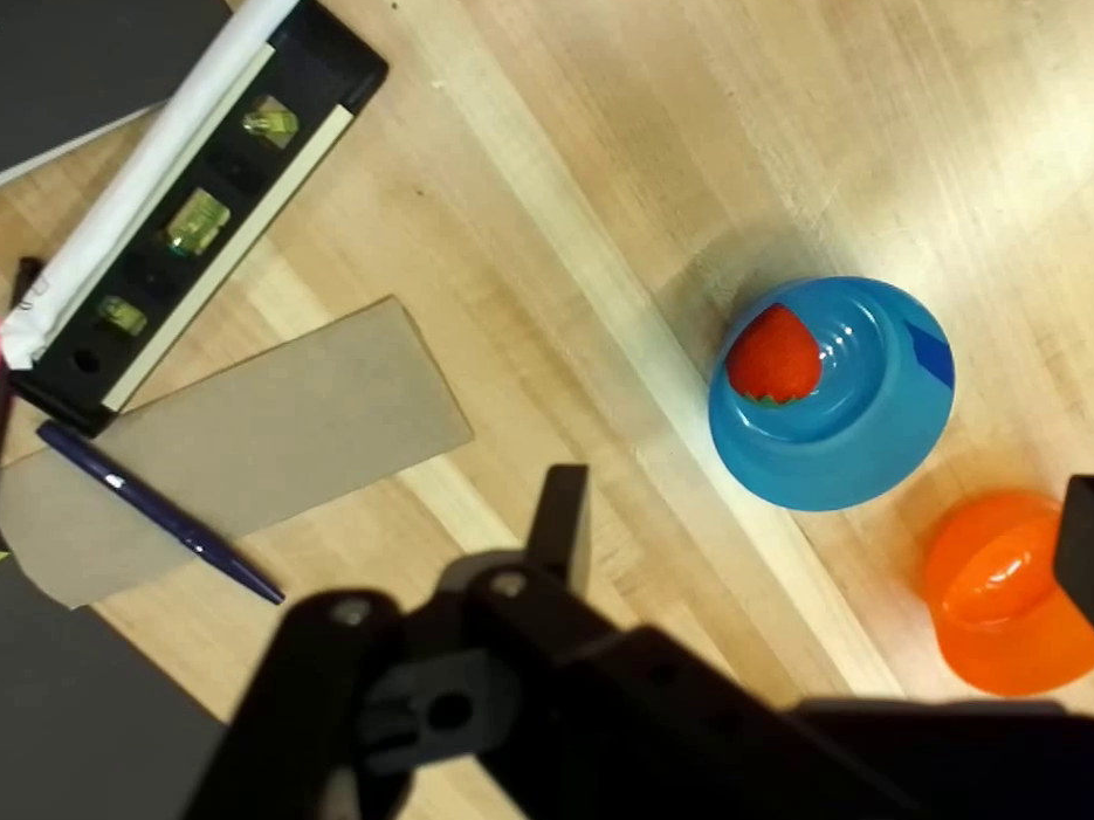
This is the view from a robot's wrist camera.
I'm about to grab the red strawberry. How wide is it?
[A] 4.3 cm
[B] 2.8 cm
[A]
dist the red strawberry @ (775, 353) to the blue bowl @ (858, 460)?
[A] 8.8 cm
[B] 14.5 cm
[C] 23.7 cm
[A]
